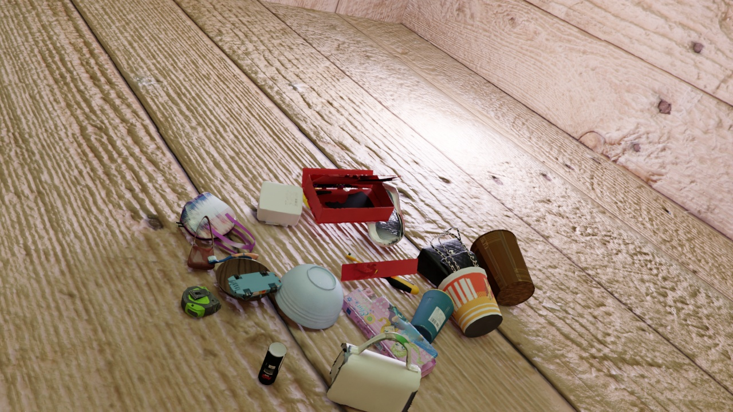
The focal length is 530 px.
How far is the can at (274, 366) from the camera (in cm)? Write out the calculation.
Edge pixels: (280, 342), (263, 384)
Physical size across the line of sight ≈ 7.8 cm
Size in pixels = √((280 - 263)² + (384 - 342)²) = 45 px
Depth = focal length × physical size / size in pixels = 530 × 7.8 / 45 = 91.9 cm
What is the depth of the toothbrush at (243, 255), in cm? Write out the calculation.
Edge pixels: (207, 260), (258, 255)
Physical size across the line of sight ≈ 10.8 cm
Size in pixels = √((258 - 207)² + (260 - 255)²) = 51 px
Depth = focal length × physical size / size in pixels = 530 × 10.8 / 51 = 112.2 cm
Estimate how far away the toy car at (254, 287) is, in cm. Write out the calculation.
Edge pixels: (229, 290), (281, 283)
Physical size across the line of sight ≈ 10.5 cm
Size in pixels = √((281 - 229)² + (290 - 283)²) = 52 px
Depth = focal length × physical size / size in pixels = 530 × 10.5 / 52 = 107.0 cm
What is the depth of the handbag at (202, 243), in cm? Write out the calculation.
Edge pixels: (205, 216), (204, 270)
Physical size across the line of sight ≈ 11.4 cm
Size in pixels = √((205 - 204)² + (270 - 216)²) = 54 px
Depth = focal length × physical size / size in pixels = 530 × 11.4 / 54 = 111.9 cm
